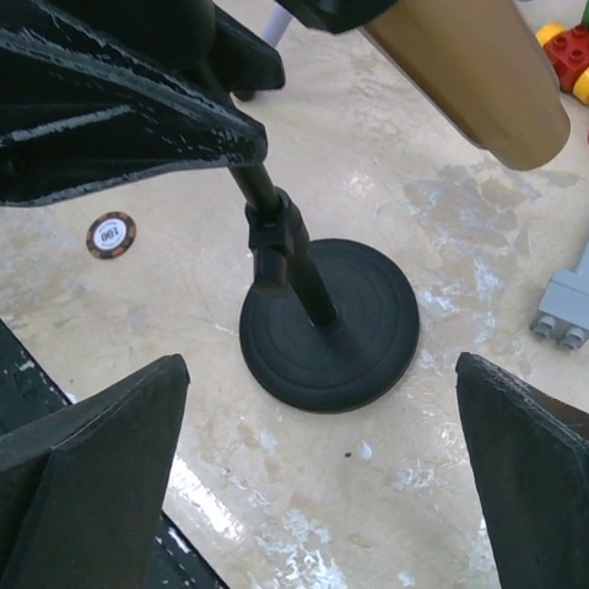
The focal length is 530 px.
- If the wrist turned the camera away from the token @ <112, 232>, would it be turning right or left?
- right
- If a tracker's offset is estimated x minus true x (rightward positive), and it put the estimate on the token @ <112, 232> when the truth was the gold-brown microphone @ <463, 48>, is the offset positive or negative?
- negative
